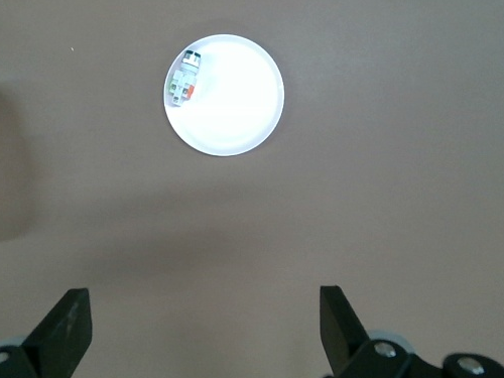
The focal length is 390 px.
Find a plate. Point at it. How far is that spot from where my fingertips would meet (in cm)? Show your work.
Where the fingertips would meet: at (205, 294), depth ~ 16.4 cm
Plate: at (232, 111), depth ~ 61.5 cm
Ahead = object depth - fingertip depth = 61.5 - 16.4 = 45.1 cm
Right of the fingertips ~ 1.3 cm
Down from the fingertips ~ -12.5 cm
Straight-line distance = sqrt(ahead**2 + right**2 + down**2) = sqrt(45.1**2 + 1.3**2 + (-12.5)**2) = 46.8 cm
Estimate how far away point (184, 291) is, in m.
0.64
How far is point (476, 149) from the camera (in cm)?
60.8
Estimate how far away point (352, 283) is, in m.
0.63
